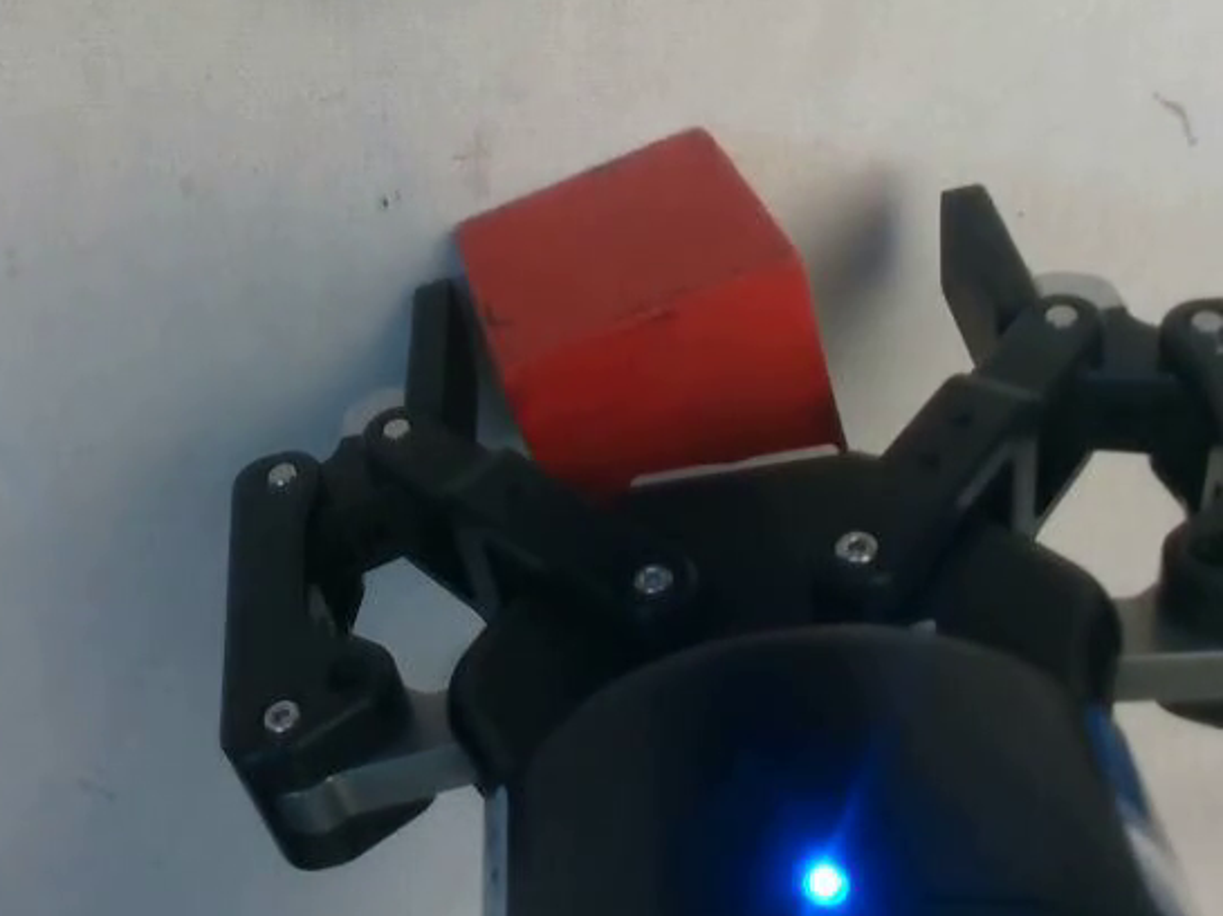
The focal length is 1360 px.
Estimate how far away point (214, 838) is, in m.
0.33
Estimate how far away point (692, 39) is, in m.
0.23
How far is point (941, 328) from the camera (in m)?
0.27
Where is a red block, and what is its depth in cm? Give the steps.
Location: (651, 308)
Edges: (489, 354), (807, 276)
Apparent span = sqrt((807 - 489)^2 + (354 - 276)^2) = 327 px
Real span ≈ 4.8 cm
Distance from the camera = focal length * real span / apparent span = 1360 * 4.8 / 327 = 20.0 cm
